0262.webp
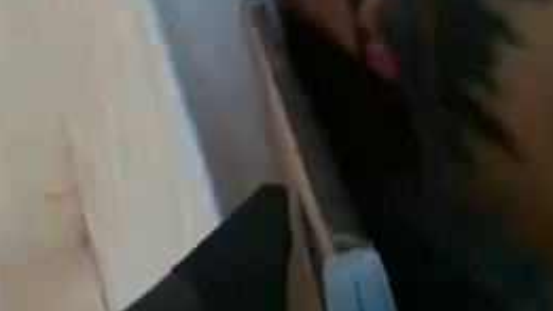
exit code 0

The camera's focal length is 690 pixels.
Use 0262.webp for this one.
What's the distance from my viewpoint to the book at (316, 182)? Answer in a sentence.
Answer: It's 11.3 cm away.
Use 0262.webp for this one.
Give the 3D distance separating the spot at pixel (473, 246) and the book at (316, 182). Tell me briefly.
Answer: approx 3.6 cm
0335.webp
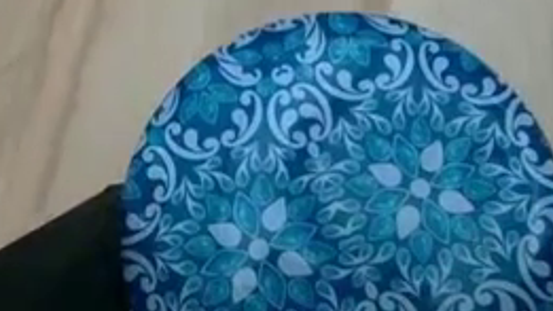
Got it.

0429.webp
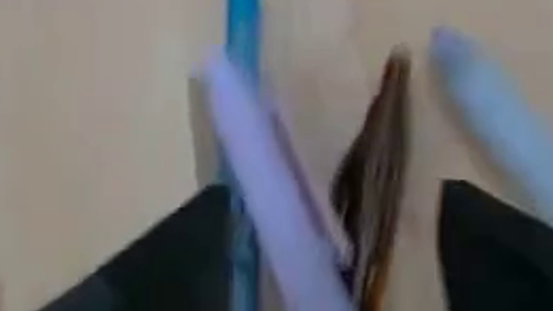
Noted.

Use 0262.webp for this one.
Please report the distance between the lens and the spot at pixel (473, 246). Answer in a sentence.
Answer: The spot at pixel (473, 246) sits about 8.2 cm away.
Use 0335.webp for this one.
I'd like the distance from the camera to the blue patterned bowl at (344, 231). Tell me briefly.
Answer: Somewhere near 9.4 cm.
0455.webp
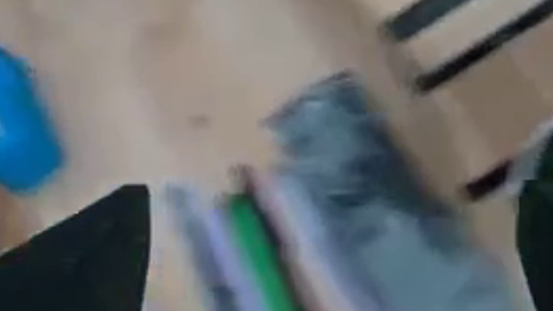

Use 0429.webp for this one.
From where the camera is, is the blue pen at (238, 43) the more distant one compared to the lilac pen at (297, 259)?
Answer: yes
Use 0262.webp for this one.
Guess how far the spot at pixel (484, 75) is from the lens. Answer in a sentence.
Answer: The camera is 10.5 cm from the spot at pixel (484, 75).
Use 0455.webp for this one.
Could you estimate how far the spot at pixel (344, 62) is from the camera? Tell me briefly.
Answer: 43.6 cm, roughly.
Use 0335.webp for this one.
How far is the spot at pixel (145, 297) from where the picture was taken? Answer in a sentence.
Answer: It's about 9.4 cm away.
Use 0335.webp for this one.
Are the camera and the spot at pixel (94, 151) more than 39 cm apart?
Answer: no
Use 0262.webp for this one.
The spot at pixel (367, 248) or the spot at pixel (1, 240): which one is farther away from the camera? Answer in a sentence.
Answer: The spot at pixel (1, 240) is farther.
